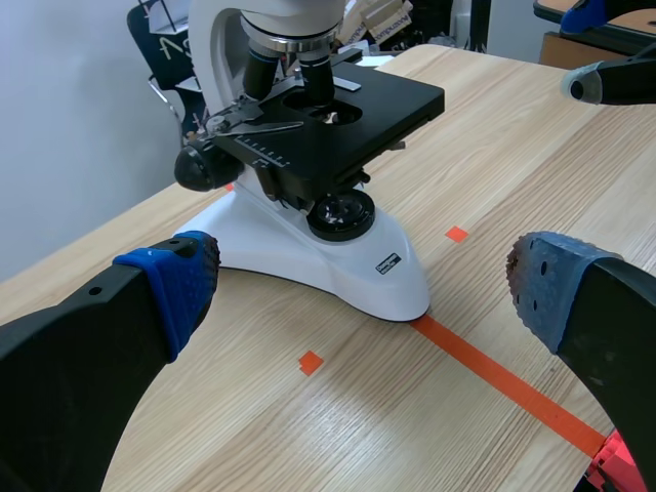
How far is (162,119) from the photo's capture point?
4.775 ft

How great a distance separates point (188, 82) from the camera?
4.073 ft

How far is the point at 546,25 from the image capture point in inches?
66.43

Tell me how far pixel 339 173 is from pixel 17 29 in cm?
126.3

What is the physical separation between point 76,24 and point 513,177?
4.159 feet

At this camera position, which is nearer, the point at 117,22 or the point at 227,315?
the point at 227,315

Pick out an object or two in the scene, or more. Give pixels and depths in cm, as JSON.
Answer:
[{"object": "microscope", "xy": [309, 165], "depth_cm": 26.2}]

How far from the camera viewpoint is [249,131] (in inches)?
11.84

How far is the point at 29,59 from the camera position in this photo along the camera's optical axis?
1090 mm

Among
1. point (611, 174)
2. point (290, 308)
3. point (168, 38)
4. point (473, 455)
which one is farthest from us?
point (168, 38)

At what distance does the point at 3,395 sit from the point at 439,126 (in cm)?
62.4

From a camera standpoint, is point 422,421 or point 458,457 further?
point 422,421

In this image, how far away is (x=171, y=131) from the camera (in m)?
1.500

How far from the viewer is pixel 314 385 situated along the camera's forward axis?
354 millimetres

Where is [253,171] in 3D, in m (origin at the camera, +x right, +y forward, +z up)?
(-0.079, 0.410, 0.083)

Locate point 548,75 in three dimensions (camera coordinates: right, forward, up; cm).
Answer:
(35.8, 65.8, 29.4)

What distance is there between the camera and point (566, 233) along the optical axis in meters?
0.426

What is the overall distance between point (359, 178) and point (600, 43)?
29.78 inches
